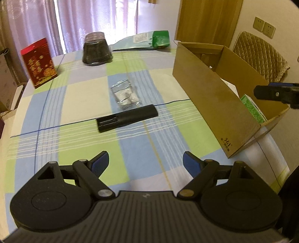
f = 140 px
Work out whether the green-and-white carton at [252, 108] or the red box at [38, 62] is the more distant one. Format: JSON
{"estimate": "red box"}
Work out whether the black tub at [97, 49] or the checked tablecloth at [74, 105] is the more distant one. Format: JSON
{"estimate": "black tub"}
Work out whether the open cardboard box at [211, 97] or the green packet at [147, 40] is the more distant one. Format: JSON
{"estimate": "green packet"}
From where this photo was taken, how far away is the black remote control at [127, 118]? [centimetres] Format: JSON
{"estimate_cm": 32.8}
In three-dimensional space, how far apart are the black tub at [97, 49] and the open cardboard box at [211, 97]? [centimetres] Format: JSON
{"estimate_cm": 42.7}
